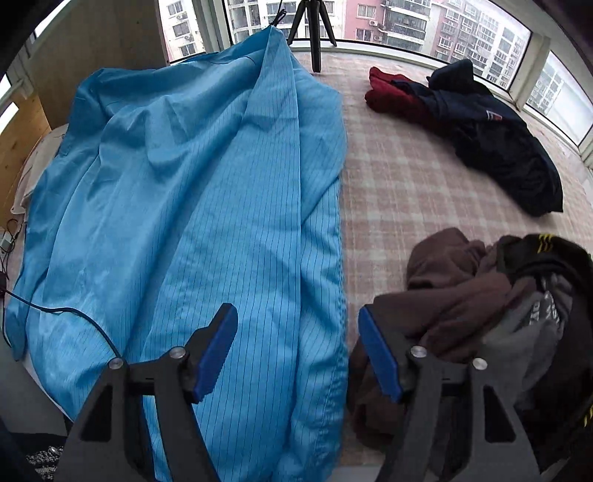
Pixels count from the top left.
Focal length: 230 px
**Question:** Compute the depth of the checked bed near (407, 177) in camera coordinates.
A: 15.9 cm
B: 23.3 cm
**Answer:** B

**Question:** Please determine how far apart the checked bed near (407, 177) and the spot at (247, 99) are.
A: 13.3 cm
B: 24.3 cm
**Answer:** B

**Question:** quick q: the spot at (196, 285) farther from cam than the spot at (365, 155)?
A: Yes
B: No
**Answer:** B

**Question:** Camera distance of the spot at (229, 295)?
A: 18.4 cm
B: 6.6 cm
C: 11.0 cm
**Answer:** A

